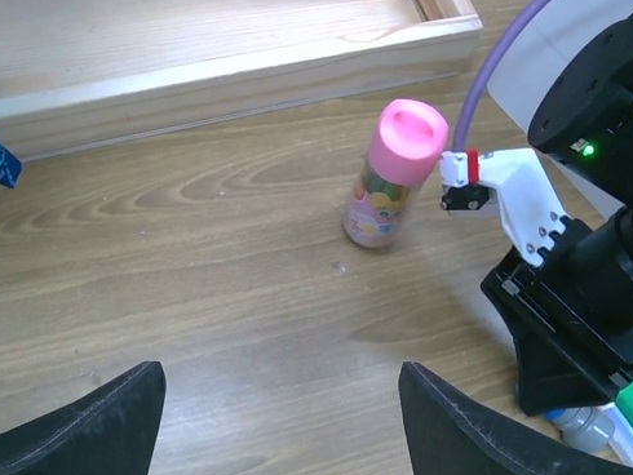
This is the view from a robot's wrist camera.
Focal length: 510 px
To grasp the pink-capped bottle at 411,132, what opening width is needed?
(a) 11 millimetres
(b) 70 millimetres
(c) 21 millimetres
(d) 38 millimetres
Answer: d
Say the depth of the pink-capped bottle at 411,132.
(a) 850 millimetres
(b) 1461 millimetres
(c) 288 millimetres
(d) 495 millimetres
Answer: c
